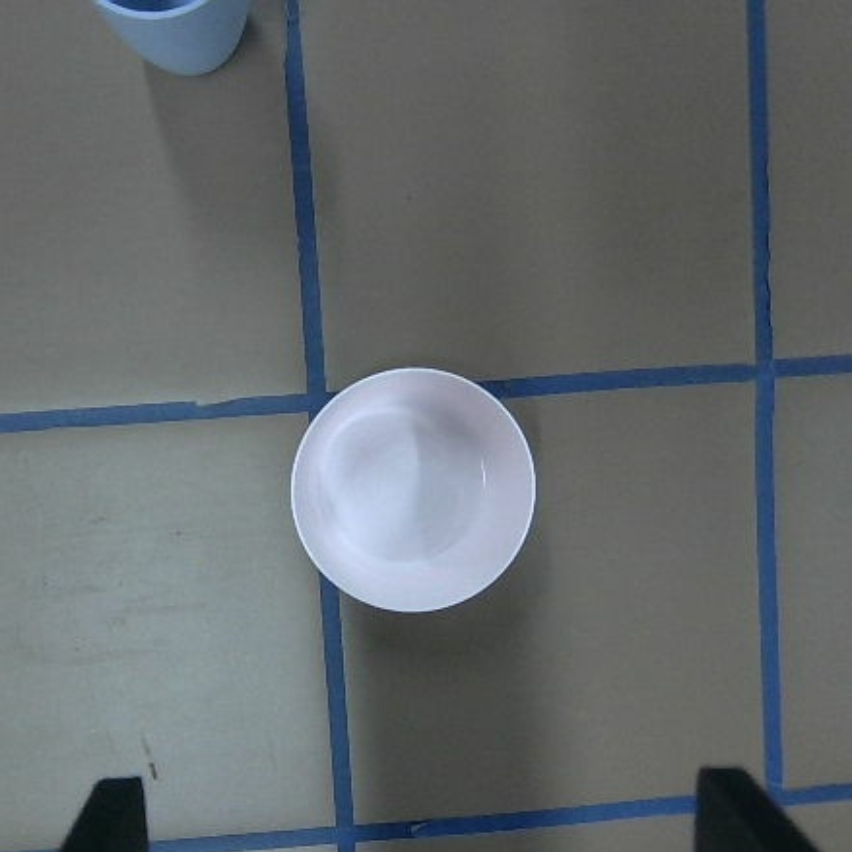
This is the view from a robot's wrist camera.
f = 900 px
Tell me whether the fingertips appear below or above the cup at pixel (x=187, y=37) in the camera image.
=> Below.
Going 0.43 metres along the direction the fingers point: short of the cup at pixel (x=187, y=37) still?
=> Nope.
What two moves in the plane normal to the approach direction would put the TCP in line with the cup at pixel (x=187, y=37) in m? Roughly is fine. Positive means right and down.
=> [-0.08, -0.22]
